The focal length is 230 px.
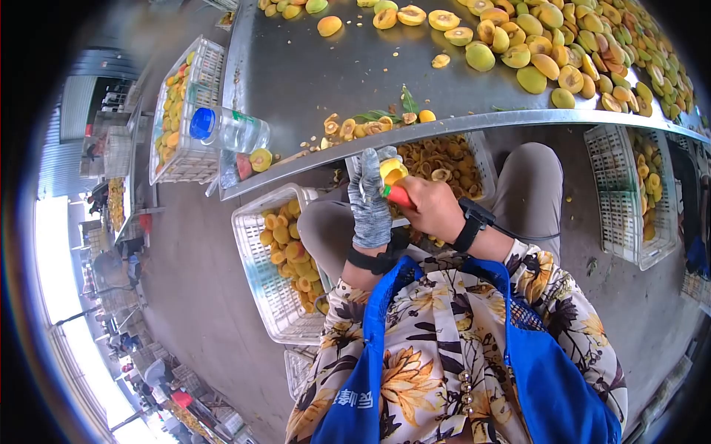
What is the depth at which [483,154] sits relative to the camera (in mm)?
478

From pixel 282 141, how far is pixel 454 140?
1.664ft

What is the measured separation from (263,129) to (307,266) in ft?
1.566

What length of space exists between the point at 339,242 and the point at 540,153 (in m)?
0.406

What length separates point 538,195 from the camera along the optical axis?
1.019 ft

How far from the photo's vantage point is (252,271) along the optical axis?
75.4 centimetres

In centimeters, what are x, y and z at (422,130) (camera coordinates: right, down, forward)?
(7.5, -16.5, 34.7)

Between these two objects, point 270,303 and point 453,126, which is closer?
point 453,126

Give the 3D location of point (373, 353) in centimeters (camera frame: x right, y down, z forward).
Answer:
(-0.3, 11.6, 19.0)

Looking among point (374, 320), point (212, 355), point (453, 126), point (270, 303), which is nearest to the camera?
point (374, 320)

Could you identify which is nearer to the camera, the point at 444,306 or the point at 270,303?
the point at 444,306

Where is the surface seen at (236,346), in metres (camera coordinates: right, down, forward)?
(-1.042, 0.870, 1.286)

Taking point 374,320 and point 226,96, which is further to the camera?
point 226,96

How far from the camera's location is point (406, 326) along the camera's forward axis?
0.869ft

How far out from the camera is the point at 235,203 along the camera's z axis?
1.044 m

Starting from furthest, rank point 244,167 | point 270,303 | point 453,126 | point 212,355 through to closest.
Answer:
point 212,355 → point 270,303 → point 244,167 → point 453,126

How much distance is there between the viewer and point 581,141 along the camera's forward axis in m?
0.585

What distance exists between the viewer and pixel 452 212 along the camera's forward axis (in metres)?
0.286

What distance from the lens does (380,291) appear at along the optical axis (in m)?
0.275

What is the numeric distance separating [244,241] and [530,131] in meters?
1.150

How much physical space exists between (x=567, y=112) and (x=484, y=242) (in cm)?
31.6

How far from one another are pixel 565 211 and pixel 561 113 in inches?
22.06

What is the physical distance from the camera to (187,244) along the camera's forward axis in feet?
4.227
